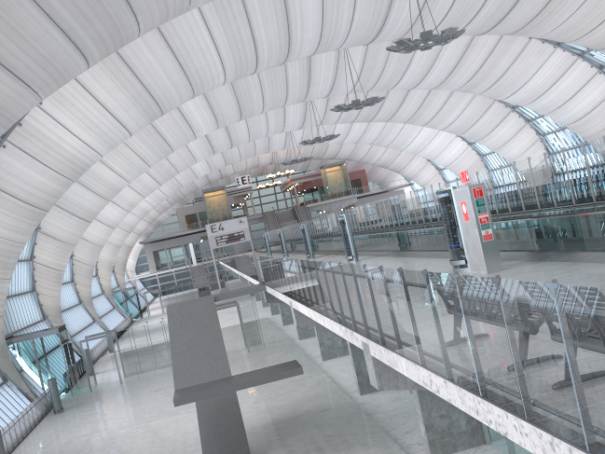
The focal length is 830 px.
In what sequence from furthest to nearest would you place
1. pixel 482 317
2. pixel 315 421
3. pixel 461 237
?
pixel 315 421
pixel 461 237
pixel 482 317

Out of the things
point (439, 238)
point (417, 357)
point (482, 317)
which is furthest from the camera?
point (439, 238)

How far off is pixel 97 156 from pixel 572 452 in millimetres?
43715

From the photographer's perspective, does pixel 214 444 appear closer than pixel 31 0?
No

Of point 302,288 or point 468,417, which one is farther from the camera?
point 468,417

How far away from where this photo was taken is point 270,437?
92.4ft

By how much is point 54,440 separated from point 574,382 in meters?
35.4

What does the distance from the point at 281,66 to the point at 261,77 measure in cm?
173

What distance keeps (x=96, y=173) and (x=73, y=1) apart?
1433 inches

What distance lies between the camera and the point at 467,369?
7.04 meters

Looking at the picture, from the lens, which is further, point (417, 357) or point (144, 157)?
point (144, 157)

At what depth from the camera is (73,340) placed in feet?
171

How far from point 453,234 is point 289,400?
17350 millimetres

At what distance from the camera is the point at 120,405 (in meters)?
42.3

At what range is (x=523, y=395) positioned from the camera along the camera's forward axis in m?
5.80

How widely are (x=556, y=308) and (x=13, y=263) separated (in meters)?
44.7

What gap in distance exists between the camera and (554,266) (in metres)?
15.1

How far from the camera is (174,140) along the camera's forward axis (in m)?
63.6

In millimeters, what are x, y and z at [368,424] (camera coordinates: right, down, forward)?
(2155, 6405, 26786)

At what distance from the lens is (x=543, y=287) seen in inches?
198

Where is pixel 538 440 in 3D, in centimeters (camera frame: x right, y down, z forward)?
(166, 151, 573)

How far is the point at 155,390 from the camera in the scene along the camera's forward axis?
1753 inches

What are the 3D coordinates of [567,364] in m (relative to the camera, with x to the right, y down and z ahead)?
(1.60, 0.83, 4.91)
